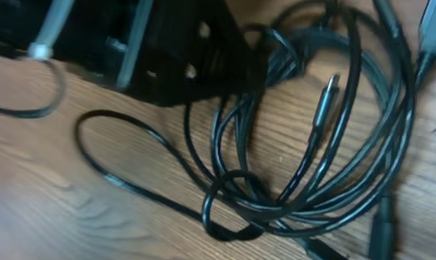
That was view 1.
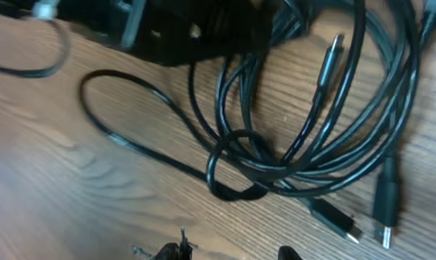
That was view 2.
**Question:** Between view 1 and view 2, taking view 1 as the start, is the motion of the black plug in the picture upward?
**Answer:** yes

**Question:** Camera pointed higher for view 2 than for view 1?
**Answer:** no

